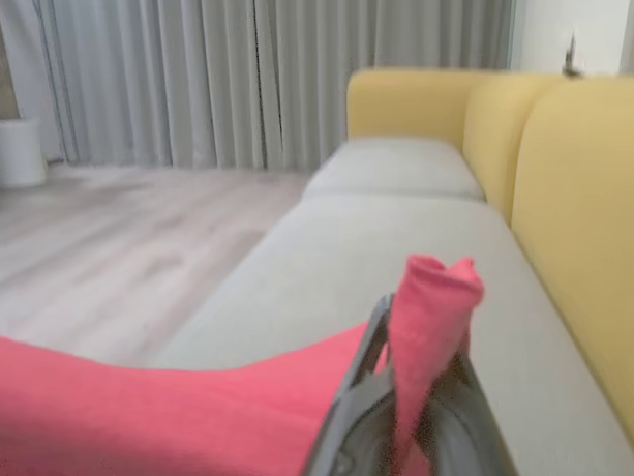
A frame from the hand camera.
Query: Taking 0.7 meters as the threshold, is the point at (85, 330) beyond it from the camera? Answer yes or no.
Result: Yes
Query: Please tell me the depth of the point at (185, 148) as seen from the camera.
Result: 3.63 meters
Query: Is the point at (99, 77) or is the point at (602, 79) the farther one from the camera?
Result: The point at (99, 77)
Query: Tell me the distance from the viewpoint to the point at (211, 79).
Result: 3.46 meters
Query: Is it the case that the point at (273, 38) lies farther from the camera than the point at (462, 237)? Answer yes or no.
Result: Yes
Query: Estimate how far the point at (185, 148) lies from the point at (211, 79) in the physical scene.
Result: 0.49 meters
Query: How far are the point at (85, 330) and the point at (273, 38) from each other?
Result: 2.42 meters
